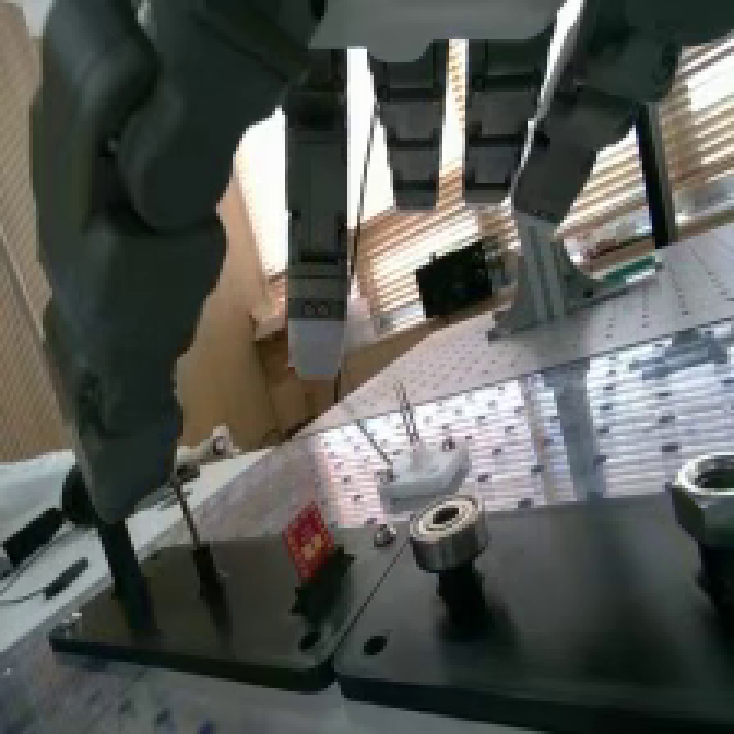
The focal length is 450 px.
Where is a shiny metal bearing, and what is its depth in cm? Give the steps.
Location: (450, 532)
Opposite edges: (414, 545), (482, 522)
Apparent span = √((482 − 414)² + (545 − 522)²) = 72 px
Real span ≈ 2.0 cm
Depth = focal length × real span / apparent span = 450 × 2.0 / 72 = 12.5 cm
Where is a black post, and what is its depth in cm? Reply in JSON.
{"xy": [650, 145], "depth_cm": 163.5}
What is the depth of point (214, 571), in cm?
20.7
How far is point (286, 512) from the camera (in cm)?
28.0
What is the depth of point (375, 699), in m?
0.118
